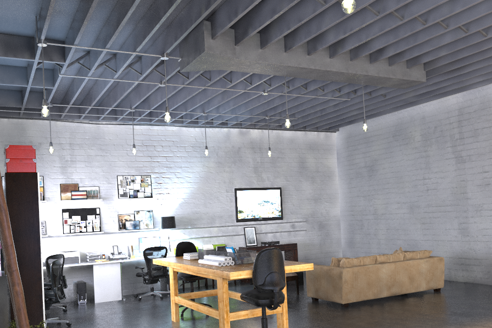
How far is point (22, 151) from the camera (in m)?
4.611
